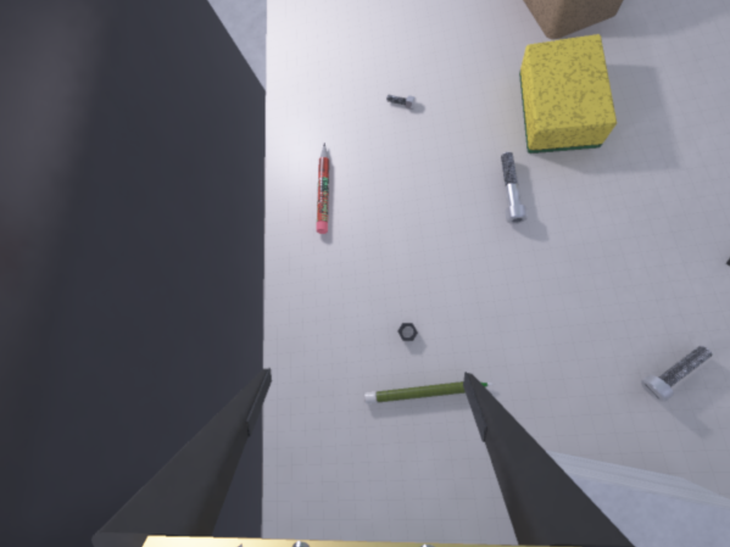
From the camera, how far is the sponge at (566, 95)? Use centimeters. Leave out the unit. 31.9
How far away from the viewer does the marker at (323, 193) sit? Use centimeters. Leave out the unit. 37.5
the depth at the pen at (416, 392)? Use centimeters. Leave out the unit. 30.5
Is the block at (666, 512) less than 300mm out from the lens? yes
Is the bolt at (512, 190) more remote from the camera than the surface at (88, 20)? no
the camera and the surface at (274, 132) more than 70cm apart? no
